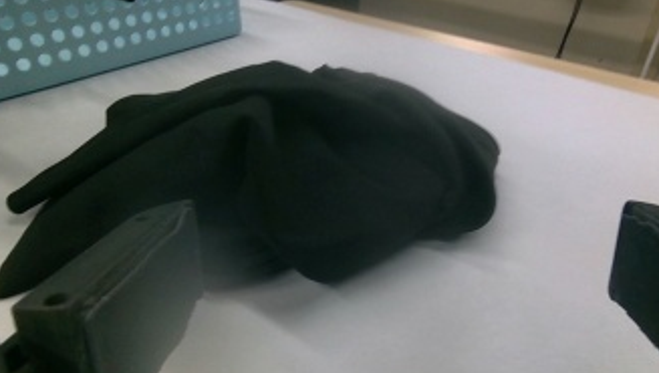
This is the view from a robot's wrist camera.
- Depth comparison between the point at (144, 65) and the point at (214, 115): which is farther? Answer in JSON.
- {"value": "point at (144, 65)"}
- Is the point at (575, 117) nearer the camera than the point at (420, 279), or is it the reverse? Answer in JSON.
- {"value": "point at (420, 279)"}
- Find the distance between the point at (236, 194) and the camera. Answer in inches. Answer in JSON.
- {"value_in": 7.1}
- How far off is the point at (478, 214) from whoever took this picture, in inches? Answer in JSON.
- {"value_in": 8.0}
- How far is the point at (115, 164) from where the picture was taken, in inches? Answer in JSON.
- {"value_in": 7.7}
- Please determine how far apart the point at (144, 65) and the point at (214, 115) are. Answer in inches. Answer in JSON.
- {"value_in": 10.9}
